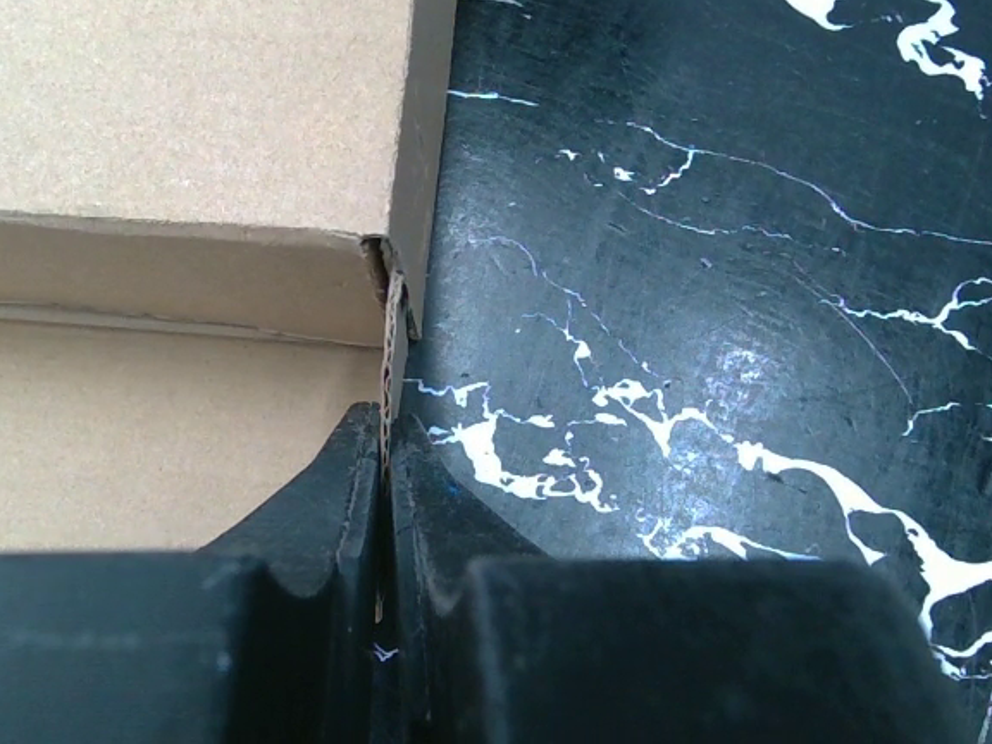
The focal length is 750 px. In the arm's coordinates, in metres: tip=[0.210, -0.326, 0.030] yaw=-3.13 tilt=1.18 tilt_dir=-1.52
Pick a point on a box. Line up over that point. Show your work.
Box: at (62, 136)
Spot straight below the gripper: (392, 439)
Offset right in the picture ≈ -0.050 m
Offset up in the picture ≈ 0.042 m
Picture right, in the arm's axes = (cos(yaw), sin(yaw)) = (cos(-3.13), sin(-3.13)) = (-1.000, -0.012)
Picture up, in the arm's axes = (-sin(yaw), cos(yaw)) = (0.012, -1.000)
Move = offset right * picture right + offset up * picture up = -0.050 * (-1.000, -0.012) + 0.042 * (0.012, -1.000) = (0.051, -0.041) m
Goal = tip + move = (0.210, -0.326) + (0.051, -0.041) = (0.261, -0.367) m
Length of the move = sqrt(0.051^2 + (-0.041)^2) = 0.065 m
Lined up to begin with (within 0.02 m)? 0.065 >= 0.02, so no
